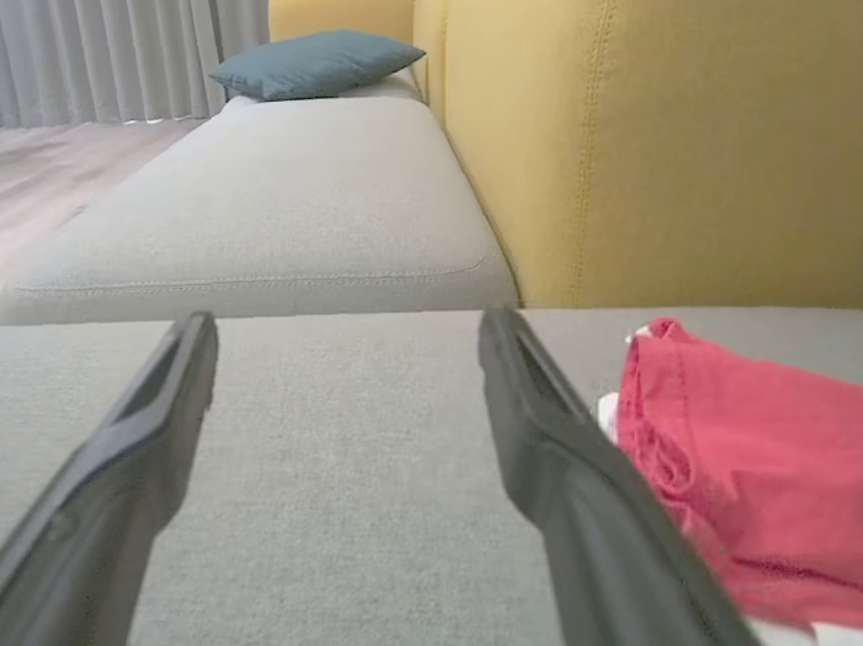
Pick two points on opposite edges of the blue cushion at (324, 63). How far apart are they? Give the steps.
True span ≈ 52.1 cm
Opposite edges: (225, 86), (409, 45)
Span in pixels = √((409 - 225)² + (86 - 45)²) = 189 px
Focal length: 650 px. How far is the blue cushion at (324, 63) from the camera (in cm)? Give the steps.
Depth = focal length · true span / span in pixels = 650 · 52.1 / 189 = 179.2 cm
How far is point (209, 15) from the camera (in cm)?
363.3
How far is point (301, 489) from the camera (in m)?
0.288
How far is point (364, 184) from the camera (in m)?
0.840
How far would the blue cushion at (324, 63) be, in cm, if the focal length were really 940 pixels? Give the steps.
Depth = focal length · true span / span in pixels = 940 · 52.1 / 189 = 259.1 cm
